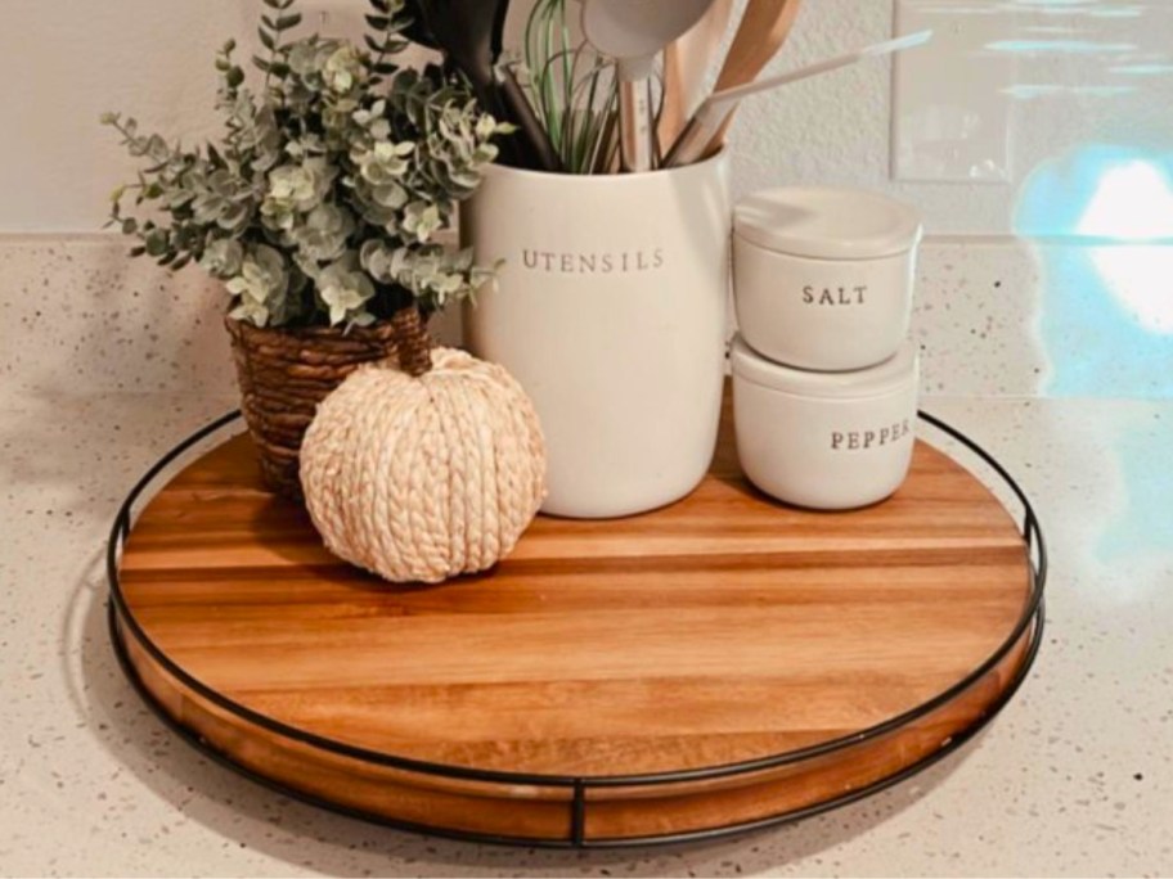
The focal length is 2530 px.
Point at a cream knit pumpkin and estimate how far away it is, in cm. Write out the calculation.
Pixel: (425, 469)
Opposite edges: (306, 500), (540, 436)
Size in pixels = √((540 − 306)² + (500 − 436)²) = 243 px
Actual size ≈ 11.7 cm
Distance from the camera = focal length × actual size ÷ size in pixels = 2530 × 11.7 ÷ 243 = 121.8 cm
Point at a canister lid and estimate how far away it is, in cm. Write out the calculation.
Pixel: (827, 222)
Opposite edges: (733, 217), (921, 229)
Size in pixels = √((921 − 733)² + (229 − 217)²) = 188 px
Actual size ≈ 9.6 cm
Distance from the camera = focal length × actual size ÷ size in pixels = 2530 × 9.6 ÷ 188 = 129.2 cm
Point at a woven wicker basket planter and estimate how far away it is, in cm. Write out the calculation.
Pixel: (296, 384)
Opposite edges: (261, 473), (332, 329)
Size in pixels = √((332 − 261)² + (473 − 329)²) = 161 px
Actual size ≈ 8.1 cm
Distance from the camera = focal length × actual size ÷ size in pixels = 2530 × 8.1 ÷ 161 = 127.3 cm
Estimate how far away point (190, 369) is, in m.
1.54
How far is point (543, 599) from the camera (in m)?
1.23
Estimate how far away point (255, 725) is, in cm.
113.2
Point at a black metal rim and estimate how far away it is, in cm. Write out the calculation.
Pixel: (583, 784)
Opposite edges: (133, 681), (1007, 701)
Size in pixels = √((1007 − 133)² + (701 − 681)²) = 874 px
Actual size ≈ 39.6 cm
Distance from the camera = focal length × actual size ÷ size in pixels = 2530 × 39.6 ÷ 874 = 114.6 cm
